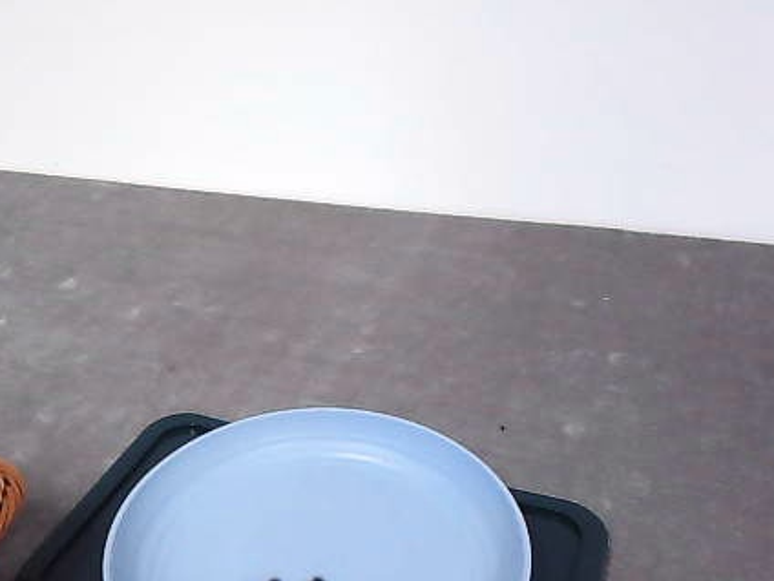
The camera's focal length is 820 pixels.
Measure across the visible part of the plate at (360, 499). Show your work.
Actual size ~ 19.8 cm
Edges: (108, 538), (529, 555)
Size in the image = sqrt((529 - 108)**2 + (555 - 538)**2) = 421 px
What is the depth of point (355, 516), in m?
0.43
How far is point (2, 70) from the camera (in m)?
0.83
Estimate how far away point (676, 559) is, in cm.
40.8
